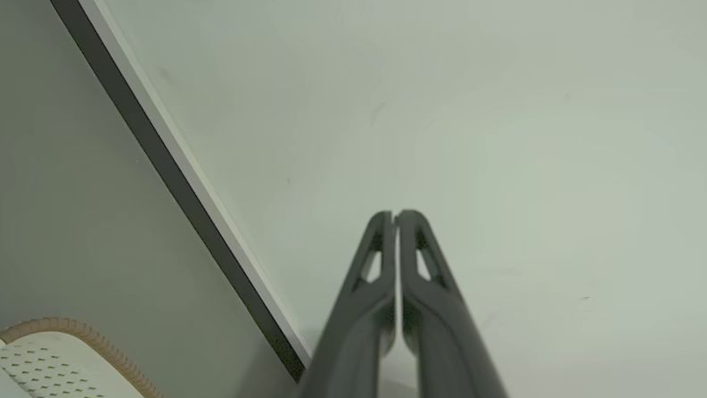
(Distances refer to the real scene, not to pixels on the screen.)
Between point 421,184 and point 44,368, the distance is 47.6 centimeters.
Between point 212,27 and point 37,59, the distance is 21.8 centimeters.
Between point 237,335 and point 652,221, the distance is 70.1 centimeters.
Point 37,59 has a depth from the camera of 55.1 centimeters.
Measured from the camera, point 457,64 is 53.1 centimeters away.
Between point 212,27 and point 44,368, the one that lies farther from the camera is point 212,27.
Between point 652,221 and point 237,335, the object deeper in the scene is point 237,335.
